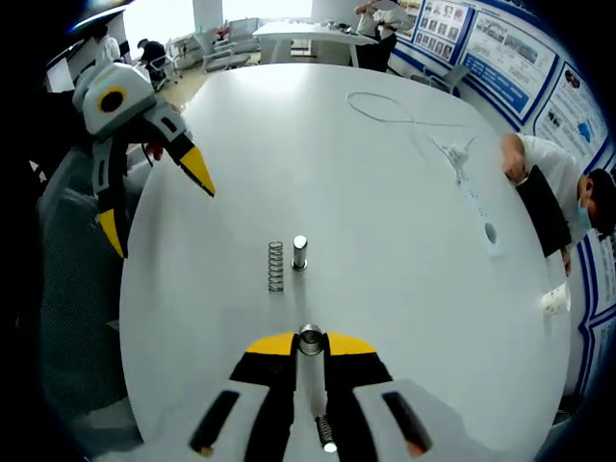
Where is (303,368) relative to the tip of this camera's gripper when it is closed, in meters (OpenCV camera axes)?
(-0.012, 0.067, 0.045)

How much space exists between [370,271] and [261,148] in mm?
242

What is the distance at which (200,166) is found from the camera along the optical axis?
15.0 cm

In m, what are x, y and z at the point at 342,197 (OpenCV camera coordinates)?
(0.040, -0.052, 0.260)

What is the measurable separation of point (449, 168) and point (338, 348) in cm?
39.7

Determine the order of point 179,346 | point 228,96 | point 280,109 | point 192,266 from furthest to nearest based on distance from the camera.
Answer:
point 228,96
point 280,109
point 192,266
point 179,346

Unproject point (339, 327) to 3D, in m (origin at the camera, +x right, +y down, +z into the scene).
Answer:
(0.028, 0.091, 0.190)

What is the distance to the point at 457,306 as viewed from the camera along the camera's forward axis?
205 millimetres

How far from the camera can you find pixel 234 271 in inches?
8.17

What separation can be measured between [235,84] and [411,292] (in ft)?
2.055

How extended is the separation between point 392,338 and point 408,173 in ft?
0.819

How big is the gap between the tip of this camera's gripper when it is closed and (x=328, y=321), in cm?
7.3

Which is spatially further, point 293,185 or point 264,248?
point 293,185

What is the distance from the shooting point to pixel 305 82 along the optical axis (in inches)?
16.80

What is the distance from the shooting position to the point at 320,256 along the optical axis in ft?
0.732

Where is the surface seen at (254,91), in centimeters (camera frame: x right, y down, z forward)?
(-13.9, -35.7, 38.8)

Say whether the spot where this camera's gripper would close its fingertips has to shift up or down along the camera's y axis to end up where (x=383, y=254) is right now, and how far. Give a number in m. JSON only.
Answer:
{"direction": "up", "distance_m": 0.042}

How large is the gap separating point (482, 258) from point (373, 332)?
0.740ft

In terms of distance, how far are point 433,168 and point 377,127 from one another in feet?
0.446

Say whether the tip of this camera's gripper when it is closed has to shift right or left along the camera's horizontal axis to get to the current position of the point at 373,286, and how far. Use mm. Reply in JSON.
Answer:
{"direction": "right", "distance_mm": 65}

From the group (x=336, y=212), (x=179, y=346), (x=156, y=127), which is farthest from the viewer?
(x=336, y=212)

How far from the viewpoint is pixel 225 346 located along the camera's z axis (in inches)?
6.78

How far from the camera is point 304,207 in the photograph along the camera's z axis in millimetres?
249

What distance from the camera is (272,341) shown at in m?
0.090

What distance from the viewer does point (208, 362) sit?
0.162 meters

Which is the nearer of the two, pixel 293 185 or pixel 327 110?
pixel 293 185

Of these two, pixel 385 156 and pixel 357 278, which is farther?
pixel 385 156
